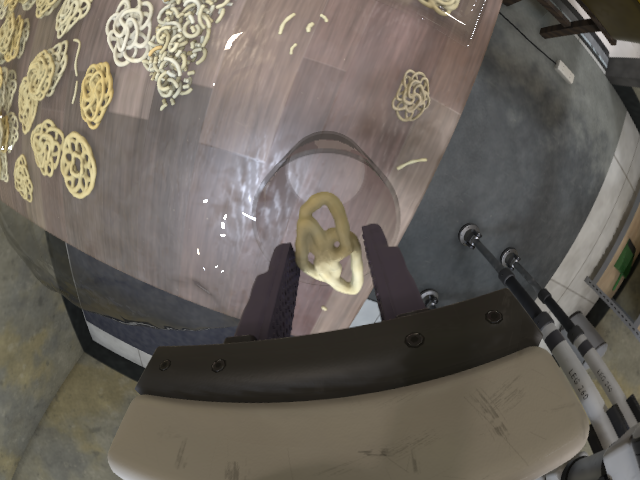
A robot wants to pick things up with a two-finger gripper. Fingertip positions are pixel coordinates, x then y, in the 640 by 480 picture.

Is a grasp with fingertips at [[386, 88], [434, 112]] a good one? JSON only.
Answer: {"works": true}

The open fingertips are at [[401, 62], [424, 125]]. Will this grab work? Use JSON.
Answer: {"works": true}

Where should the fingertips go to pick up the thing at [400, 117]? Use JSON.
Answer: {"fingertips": [[388, 84], [435, 109]]}

